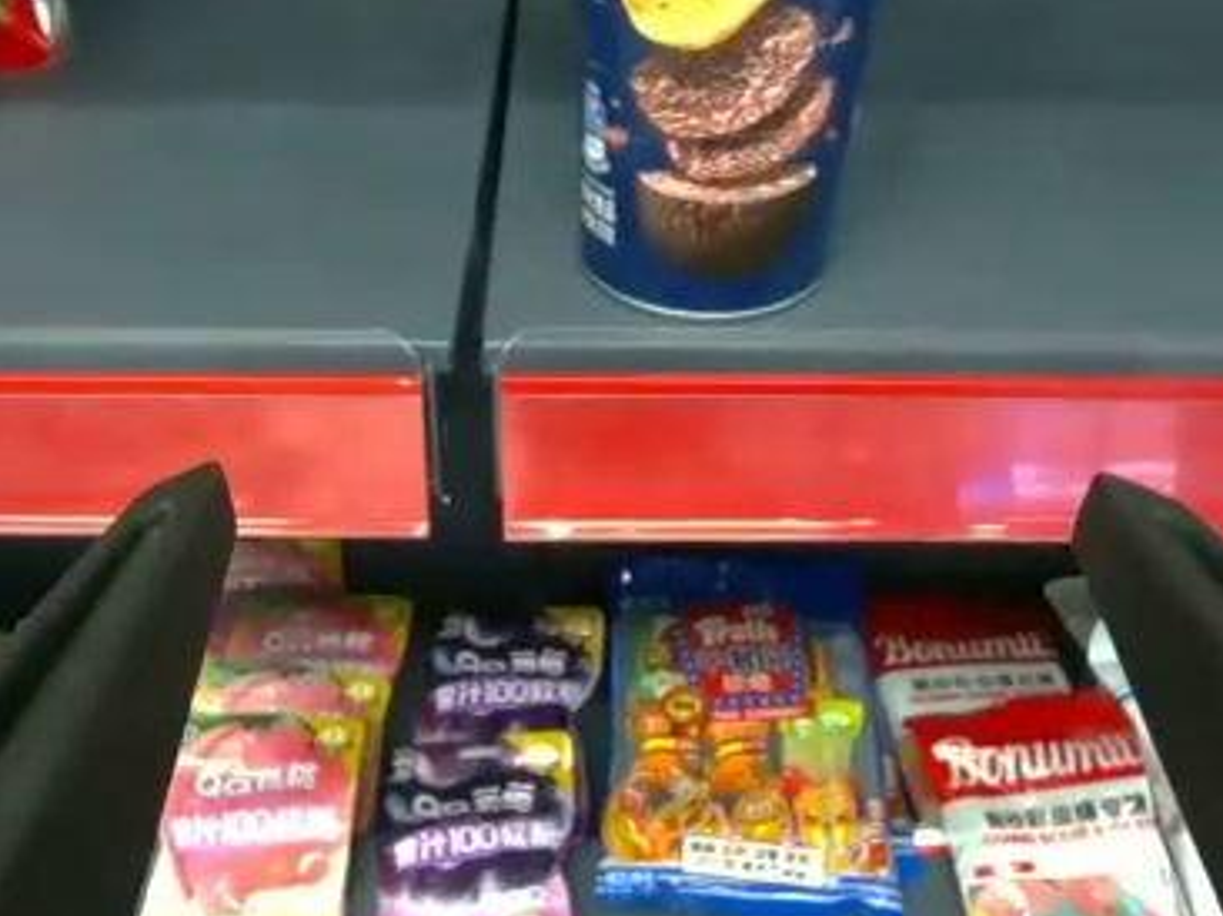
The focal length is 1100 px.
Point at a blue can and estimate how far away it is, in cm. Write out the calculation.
Location: (723, 105)
Opposite edges: (583, 127), (850, 127)
Apparent span = 850 − 583 = 267 px
True span ≈ 6.0 cm
Depth = focal length × true span / apparent span = 1100 × 6.0 / 267 = 24.7 cm
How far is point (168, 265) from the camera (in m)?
0.288
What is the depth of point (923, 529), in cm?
26.8
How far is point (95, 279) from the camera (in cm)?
28.5
